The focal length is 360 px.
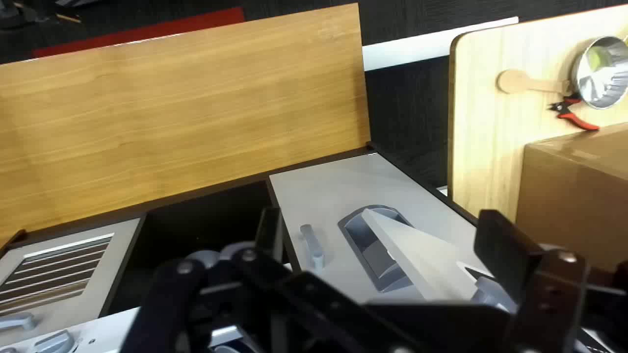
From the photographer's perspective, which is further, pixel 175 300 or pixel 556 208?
pixel 556 208

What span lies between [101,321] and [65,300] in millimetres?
117

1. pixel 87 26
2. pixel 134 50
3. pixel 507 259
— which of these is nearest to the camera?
pixel 507 259

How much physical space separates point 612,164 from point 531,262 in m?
0.564

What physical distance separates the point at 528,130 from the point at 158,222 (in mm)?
816

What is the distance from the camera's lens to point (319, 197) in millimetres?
742

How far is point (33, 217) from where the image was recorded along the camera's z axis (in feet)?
2.741

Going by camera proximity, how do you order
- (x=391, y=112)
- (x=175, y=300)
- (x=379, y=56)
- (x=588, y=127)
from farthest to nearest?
1. (x=391, y=112)
2. (x=379, y=56)
3. (x=588, y=127)
4. (x=175, y=300)

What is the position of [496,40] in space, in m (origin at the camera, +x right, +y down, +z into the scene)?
(0.297, -0.224, 0.586)

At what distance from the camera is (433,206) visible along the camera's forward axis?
641 millimetres

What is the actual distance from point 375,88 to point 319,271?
924mm

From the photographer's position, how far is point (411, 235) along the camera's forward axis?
33.4 cm

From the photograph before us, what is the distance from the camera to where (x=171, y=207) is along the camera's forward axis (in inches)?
33.68

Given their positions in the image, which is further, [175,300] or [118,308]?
[118,308]

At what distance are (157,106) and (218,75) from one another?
0.154m

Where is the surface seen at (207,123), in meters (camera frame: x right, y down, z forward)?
(-0.254, -0.129, 0.856)

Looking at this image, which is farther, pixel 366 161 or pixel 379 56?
pixel 379 56

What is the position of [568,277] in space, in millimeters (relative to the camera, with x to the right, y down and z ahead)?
(72, 28, 102)

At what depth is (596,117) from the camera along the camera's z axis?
0.671 m

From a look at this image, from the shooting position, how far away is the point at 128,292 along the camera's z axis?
0.628 meters

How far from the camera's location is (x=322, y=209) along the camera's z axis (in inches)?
27.41

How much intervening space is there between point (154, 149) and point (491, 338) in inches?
34.47

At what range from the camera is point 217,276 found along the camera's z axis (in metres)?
0.113
